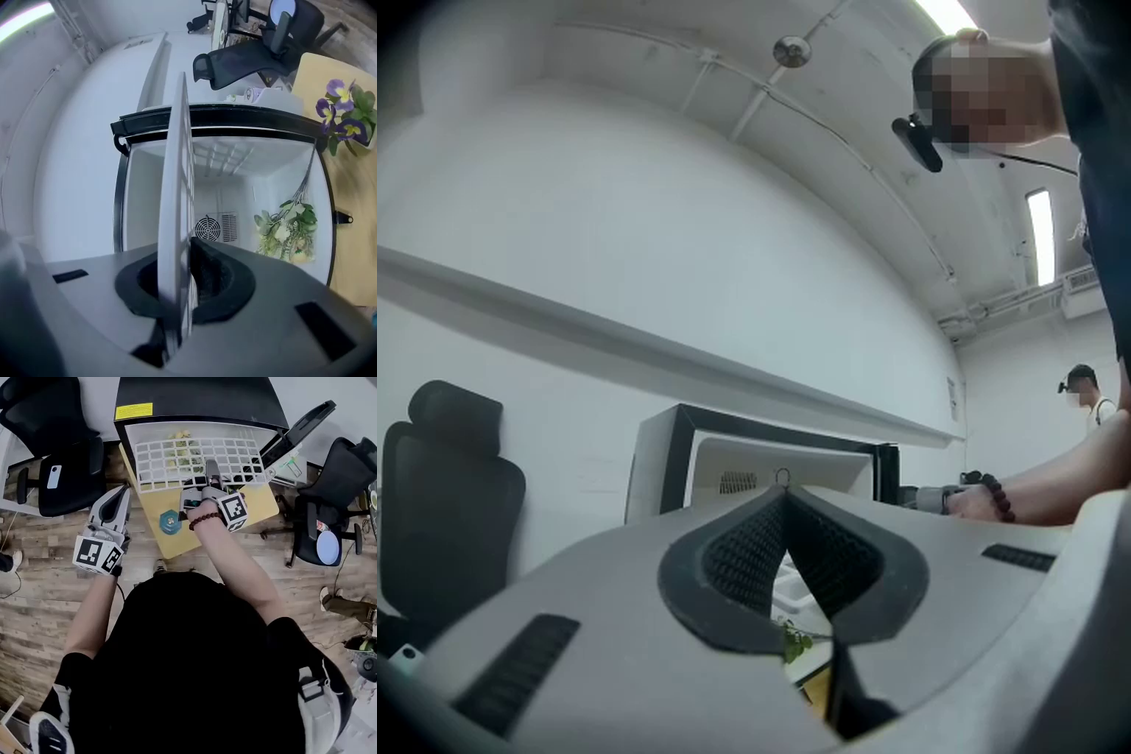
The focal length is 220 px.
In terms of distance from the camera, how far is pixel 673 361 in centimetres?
84.8

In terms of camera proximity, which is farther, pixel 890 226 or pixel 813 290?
pixel 890 226

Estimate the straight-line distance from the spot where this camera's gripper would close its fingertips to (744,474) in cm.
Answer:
40.6

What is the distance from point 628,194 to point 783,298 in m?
0.874

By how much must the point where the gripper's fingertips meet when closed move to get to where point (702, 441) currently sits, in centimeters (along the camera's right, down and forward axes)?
(-7.9, 1.5, 12.5)

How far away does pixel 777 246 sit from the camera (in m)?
1.118

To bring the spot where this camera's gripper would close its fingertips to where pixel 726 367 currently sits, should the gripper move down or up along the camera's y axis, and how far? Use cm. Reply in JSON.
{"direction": "up", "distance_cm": 9.1}

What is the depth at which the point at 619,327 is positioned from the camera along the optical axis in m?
0.702

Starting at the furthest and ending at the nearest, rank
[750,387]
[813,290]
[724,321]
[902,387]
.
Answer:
[902,387] → [813,290] → [750,387] → [724,321]

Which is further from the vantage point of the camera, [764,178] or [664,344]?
[764,178]

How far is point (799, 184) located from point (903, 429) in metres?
2.146

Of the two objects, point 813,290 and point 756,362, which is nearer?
point 756,362

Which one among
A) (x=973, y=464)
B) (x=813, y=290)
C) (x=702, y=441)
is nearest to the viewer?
(x=702, y=441)

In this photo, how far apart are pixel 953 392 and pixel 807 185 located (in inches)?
110.62

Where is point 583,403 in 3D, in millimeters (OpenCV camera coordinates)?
(-582, 86, 672)

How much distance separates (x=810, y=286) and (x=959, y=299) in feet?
7.444

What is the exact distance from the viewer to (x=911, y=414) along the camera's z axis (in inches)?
56.50

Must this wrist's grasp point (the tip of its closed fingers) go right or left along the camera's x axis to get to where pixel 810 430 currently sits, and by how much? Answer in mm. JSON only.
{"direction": "right", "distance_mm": 258}

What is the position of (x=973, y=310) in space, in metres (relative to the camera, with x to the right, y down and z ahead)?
(2.782, -0.881, 1.963)

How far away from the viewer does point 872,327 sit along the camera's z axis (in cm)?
140.6

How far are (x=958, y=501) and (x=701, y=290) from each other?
932mm

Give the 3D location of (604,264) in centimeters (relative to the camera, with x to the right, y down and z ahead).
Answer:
(-54.1, -39.3, 68.3)

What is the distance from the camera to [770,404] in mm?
1006

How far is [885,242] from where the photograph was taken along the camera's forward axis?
1696 mm

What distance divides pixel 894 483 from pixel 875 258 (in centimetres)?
209.6

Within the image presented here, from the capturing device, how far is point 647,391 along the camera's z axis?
0.783m

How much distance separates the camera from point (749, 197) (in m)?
1.100
